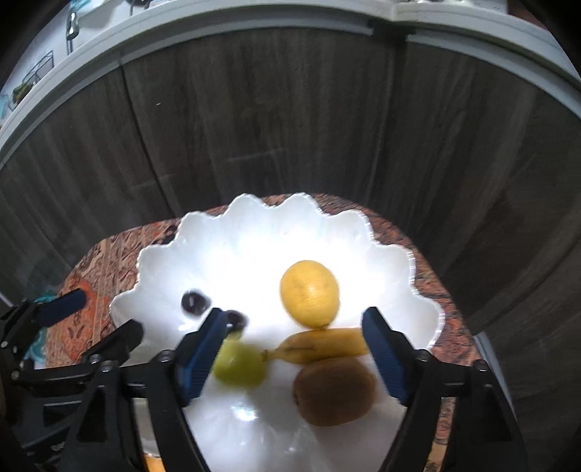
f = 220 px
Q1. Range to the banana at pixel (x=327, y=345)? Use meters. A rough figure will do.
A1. 0.17 m

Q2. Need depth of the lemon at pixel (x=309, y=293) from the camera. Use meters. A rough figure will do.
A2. 0.18 m

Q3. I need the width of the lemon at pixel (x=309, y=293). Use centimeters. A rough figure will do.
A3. 5 cm

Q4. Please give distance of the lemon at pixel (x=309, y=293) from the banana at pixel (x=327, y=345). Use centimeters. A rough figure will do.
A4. 5 cm

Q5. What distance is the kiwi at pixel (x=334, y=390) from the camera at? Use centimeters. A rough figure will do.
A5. 13 cm

